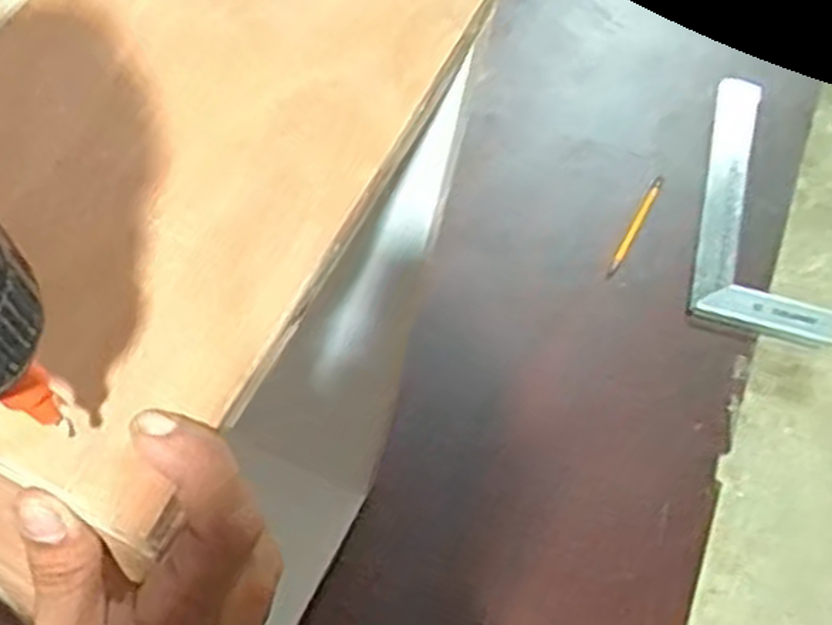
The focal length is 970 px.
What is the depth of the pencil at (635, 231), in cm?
95.9
